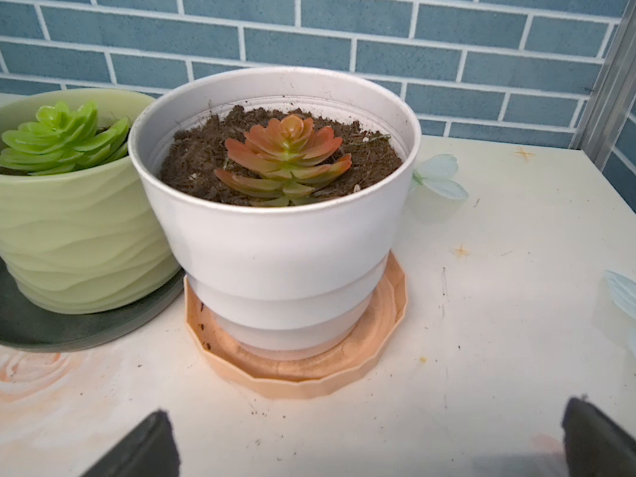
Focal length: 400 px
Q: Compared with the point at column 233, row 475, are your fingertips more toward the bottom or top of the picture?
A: top
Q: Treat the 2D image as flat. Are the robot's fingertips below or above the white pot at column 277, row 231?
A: below
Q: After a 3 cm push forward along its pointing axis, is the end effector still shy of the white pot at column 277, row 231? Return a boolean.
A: true
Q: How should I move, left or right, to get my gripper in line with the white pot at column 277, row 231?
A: left
